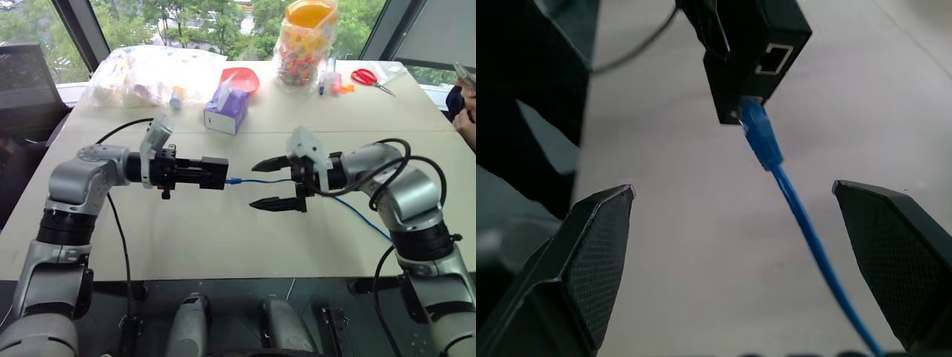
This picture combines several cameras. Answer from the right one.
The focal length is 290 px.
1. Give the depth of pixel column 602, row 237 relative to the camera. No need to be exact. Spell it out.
Three inches
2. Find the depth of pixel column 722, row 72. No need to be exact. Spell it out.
Five inches
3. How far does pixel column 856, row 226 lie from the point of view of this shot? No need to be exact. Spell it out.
Three inches
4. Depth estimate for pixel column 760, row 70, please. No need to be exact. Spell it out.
Four inches
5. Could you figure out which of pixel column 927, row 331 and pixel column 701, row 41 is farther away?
Pixel column 701, row 41
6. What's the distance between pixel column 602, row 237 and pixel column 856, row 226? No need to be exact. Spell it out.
Three inches
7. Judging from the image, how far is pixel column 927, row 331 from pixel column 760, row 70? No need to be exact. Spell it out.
Four inches
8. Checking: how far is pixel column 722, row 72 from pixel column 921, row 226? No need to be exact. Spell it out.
Four inches
